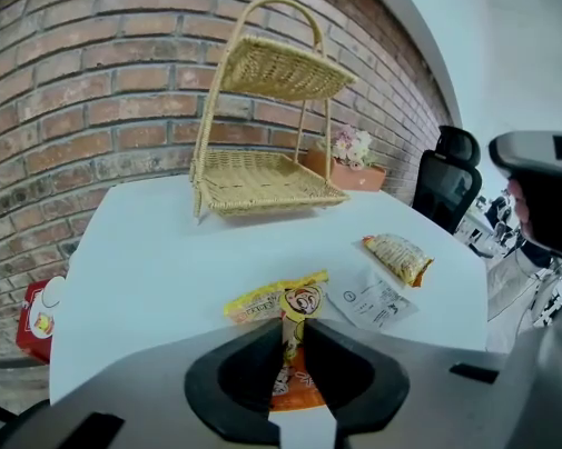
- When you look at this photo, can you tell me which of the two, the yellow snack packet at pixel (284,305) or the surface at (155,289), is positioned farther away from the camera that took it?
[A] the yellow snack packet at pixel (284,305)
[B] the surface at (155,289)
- B
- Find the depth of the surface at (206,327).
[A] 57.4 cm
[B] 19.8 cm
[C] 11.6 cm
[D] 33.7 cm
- C
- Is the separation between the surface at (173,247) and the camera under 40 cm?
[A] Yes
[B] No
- A
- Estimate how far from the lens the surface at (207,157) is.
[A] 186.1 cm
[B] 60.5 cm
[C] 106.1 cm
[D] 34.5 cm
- D
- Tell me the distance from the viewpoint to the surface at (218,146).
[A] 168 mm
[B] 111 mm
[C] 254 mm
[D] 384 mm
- D
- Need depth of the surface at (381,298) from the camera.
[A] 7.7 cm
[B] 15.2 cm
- B
